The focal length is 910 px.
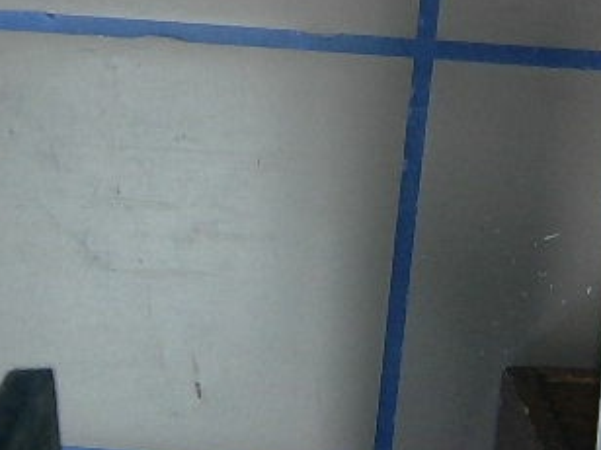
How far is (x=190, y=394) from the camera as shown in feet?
1.630

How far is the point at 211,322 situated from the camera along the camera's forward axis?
486mm

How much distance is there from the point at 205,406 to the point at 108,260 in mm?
95

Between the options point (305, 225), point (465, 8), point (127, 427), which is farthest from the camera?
point (127, 427)

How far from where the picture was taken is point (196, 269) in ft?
1.573

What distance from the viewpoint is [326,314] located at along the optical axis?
1.588ft

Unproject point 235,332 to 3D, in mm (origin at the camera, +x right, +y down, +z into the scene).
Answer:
(-35, 57, 488)

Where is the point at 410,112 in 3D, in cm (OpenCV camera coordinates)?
(5.5, -5.7, 45.7)

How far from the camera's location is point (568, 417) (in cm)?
43.8

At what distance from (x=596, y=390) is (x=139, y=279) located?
0.781ft

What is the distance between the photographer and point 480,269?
0.477 m

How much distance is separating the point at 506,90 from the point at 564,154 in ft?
0.145

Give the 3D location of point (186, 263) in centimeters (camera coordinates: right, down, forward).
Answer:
(-6.0, 2.0, 47.9)

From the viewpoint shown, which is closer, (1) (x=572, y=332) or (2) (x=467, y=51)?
(2) (x=467, y=51)

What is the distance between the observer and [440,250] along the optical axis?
474 mm

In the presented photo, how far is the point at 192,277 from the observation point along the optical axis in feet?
1.576

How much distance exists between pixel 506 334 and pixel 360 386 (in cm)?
8.1

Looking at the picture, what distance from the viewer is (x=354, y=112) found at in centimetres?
45.7

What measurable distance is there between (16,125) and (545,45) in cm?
26.9

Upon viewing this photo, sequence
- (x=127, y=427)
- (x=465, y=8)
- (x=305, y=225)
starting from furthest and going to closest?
(x=127, y=427) → (x=305, y=225) → (x=465, y=8)

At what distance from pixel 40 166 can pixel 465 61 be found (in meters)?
0.223

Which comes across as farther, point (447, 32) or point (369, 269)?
point (369, 269)

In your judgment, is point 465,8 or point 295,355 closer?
point 465,8
